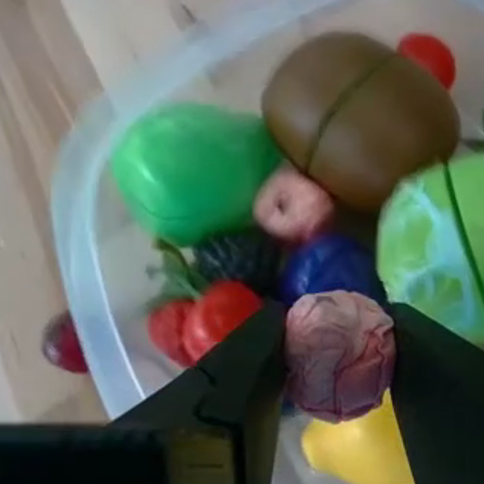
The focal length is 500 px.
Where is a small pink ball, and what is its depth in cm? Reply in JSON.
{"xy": [341, 344], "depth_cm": 9.0}
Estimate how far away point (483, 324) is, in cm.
11.8
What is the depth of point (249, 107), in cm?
20.7
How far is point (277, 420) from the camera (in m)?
0.089
